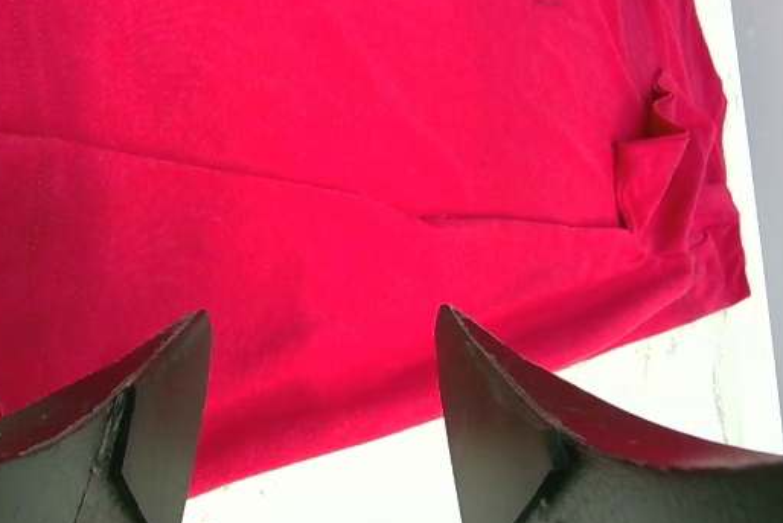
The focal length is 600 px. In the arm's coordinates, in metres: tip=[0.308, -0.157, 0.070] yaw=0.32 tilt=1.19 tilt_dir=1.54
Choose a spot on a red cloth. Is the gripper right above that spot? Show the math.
Red cloth: at (310, 113)
Spot straight below the gripper: (203, 335)
Error right in the picture ≈ 0.040 m
Error up in the picture ≈ 0.086 m
Picture right, in the arm's axes = (cos(yaw), sin(yaw)) = (cos(0.32), sin(0.32)) = (0.949, 0.315)
Picture up, in the arm's axes = (-sin(yaw), cos(yaw)) = (-0.315, 0.949)
Move = error right · picture right + error up · picture up = 0.040 · (0.949, 0.315) + 0.086 · (-0.315, 0.949) = (0.011, 0.094) m
Target = tip + move = (0.308, -0.157) + (0.011, 0.094) = (0.319, -0.063) m
Distance to move = √(0.011² + 0.094²) = 0.095 m
Lined up (within 0.02 m)? 0.095 ≥ 0.02, so no
